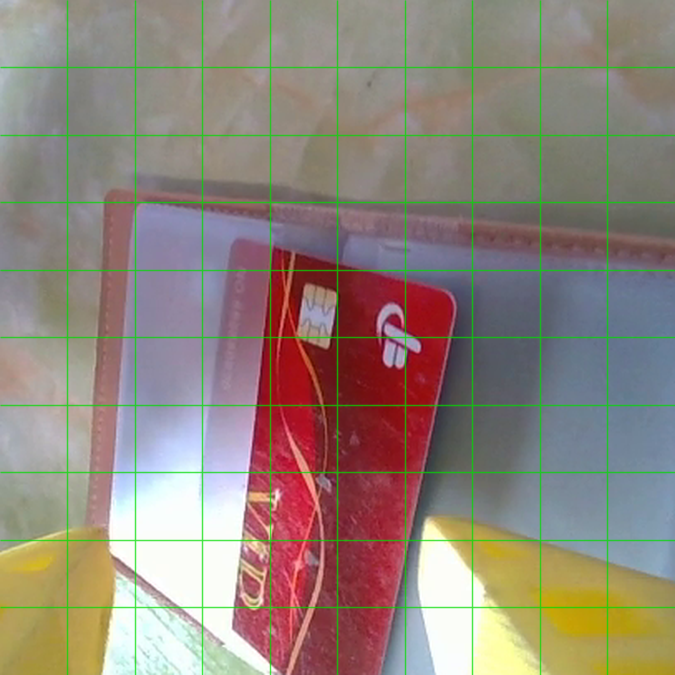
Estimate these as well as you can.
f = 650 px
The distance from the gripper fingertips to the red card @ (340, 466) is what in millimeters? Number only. 35
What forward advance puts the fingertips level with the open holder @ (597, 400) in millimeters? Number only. 13
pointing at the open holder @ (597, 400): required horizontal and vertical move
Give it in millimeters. right: 50, up: 18
